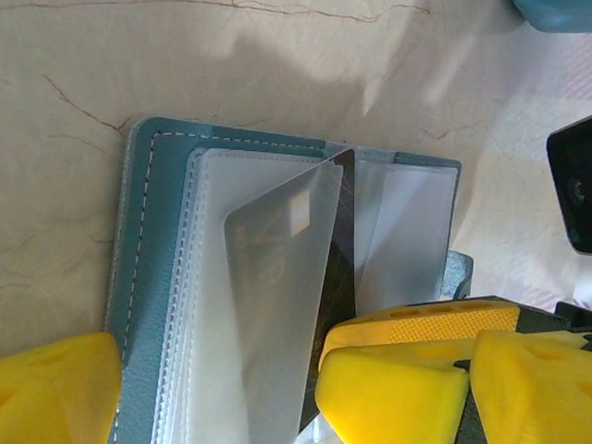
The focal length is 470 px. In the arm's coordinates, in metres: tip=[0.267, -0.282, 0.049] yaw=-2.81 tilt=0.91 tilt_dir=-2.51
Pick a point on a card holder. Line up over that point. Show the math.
Card holder: at (149, 238)
Where the gripper would land: (222, 323)
Gap right in the image ≈ -0.015 m
Gap up in the image ≈ 0.024 m
Image right, in the arm's axes = (cos(yaw), sin(yaw)) = (cos(-2.81), sin(-2.81)) = (-0.946, -0.326)
Image up, in the arm's axes = (-sin(yaw), cos(yaw)) = (0.326, -0.946)
Move = gap right × image right + gap up × image up = -0.015 × (-0.946, -0.326) + 0.024 × (0.326, -0.946) = (0.022, -0.018) m
New position = tip + move = (0.267, -0.282) + (0.022, -0.018) = (0.289, -0.300) m
Distance to move = √(0.022² + (-0.018)²) = 0.028 m
Lined up to begin with (within 0.02 m)? 0.028 ≥ 0.02, so no
